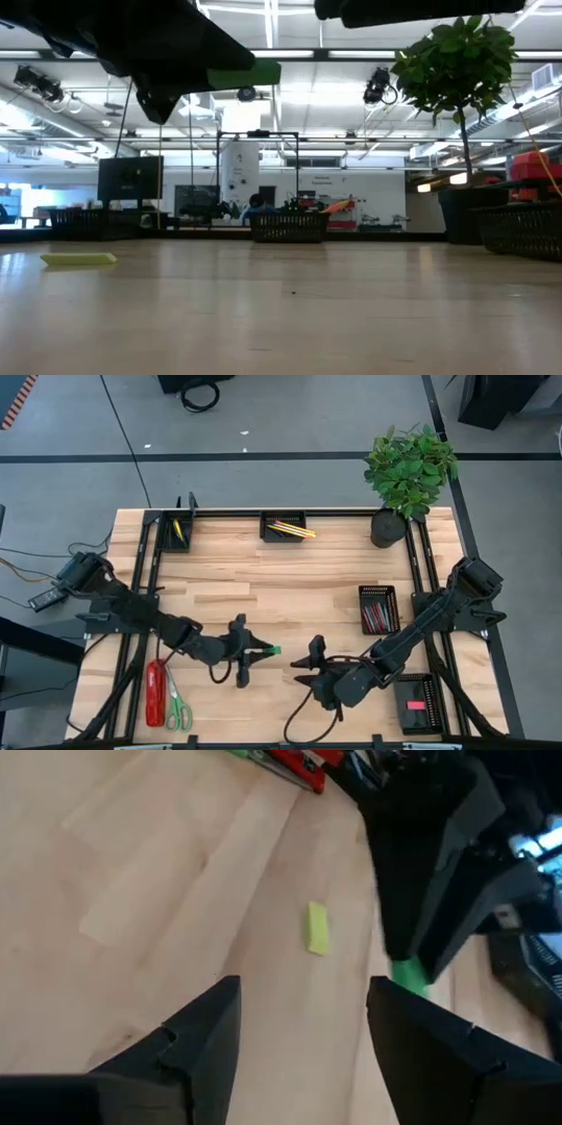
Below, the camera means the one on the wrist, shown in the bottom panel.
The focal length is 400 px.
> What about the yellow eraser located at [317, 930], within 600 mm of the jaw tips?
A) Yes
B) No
A
